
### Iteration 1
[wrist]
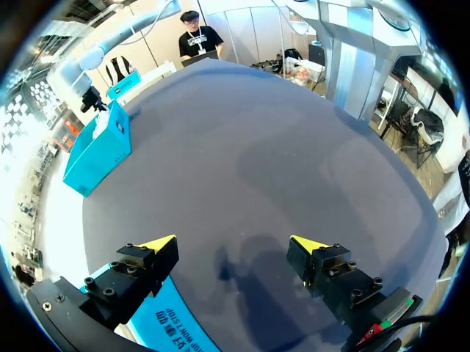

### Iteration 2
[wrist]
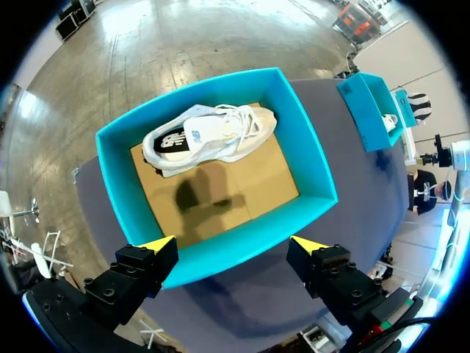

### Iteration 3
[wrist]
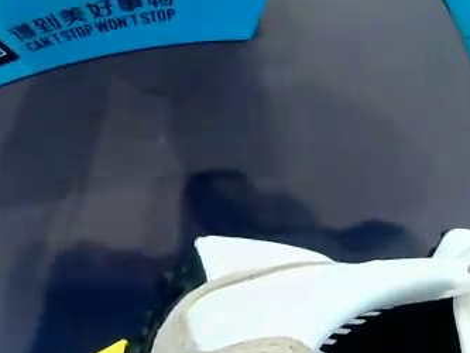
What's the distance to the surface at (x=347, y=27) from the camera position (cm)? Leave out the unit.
32.0
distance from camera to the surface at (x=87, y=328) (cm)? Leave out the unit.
24.1
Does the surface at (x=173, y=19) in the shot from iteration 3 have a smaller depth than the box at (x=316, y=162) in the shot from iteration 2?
Yep
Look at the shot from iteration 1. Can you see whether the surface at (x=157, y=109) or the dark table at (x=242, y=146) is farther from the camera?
surface at (x=157, y=109)
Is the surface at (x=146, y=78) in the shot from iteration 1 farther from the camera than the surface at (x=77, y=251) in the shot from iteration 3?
Yep
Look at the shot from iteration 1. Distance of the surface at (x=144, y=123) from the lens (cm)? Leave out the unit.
53.9
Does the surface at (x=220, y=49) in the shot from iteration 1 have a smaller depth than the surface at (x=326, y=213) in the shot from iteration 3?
Nope
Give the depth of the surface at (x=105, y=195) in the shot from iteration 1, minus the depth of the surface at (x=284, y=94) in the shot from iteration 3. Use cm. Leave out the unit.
9.3
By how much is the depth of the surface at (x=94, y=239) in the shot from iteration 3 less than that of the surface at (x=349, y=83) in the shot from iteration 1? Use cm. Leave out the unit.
20.5
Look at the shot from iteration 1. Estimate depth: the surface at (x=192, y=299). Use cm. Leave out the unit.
21.4
